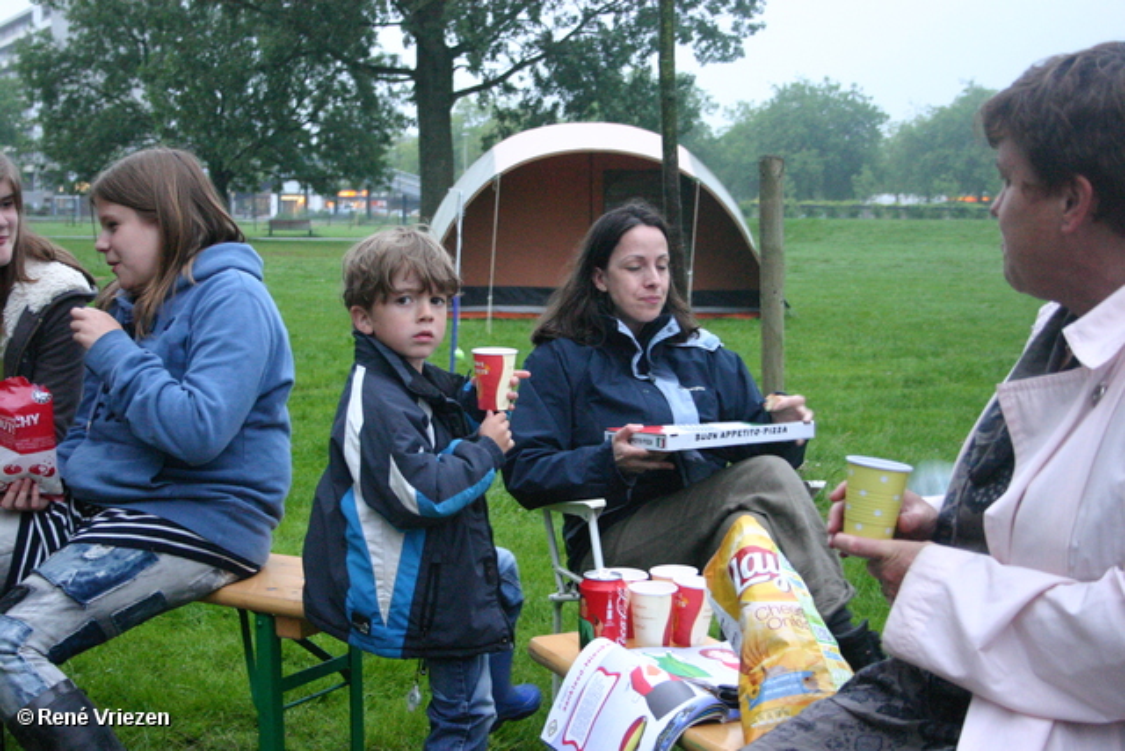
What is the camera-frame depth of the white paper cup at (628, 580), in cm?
237.1
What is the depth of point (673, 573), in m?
2.38
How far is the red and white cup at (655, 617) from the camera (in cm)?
227.9
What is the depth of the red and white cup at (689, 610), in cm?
234.0
